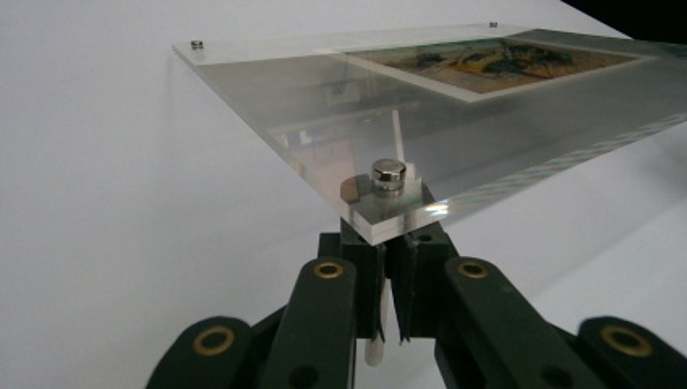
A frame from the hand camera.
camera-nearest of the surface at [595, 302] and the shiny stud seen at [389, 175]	shiny stud seen at [389, 175]
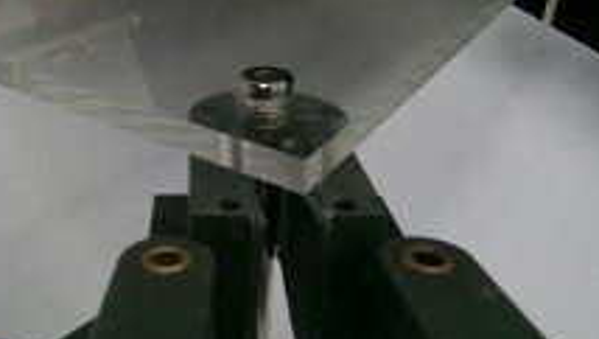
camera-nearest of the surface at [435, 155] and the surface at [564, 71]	surface at [435, 155]
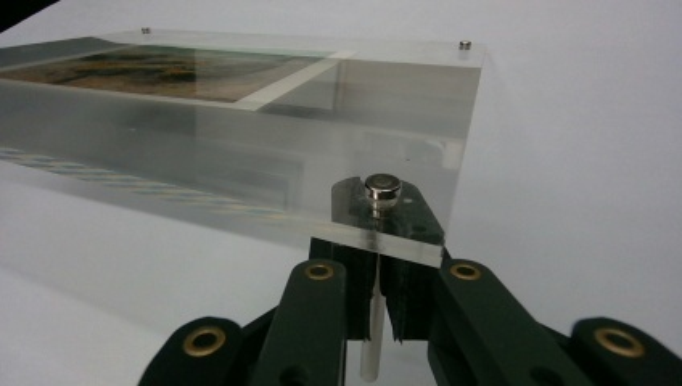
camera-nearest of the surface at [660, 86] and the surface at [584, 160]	surface at [584, 160]
